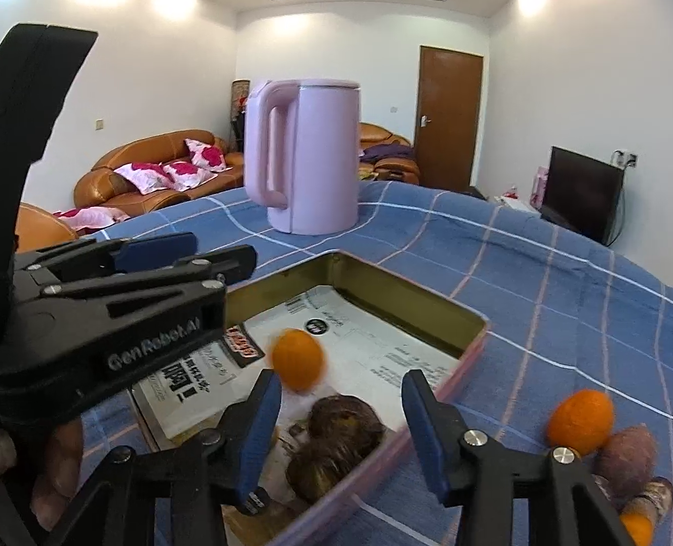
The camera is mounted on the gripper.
Query: Distance of the surface at (603, 232) from the lens in centimeters? Just the number.
Result: 108.6
Query: How far does the camera sit from the surface at (601, 316) in centimeters? Just the number.
Result: 25.6
Query: Estimate how far from the lens the surface at (375, 540) is. (in centimeters) Just the number.
Result: 10.4
Query: Does the surface at (528, 171) appear deeper in the image than the surface at (266, 296)?
Result: yes
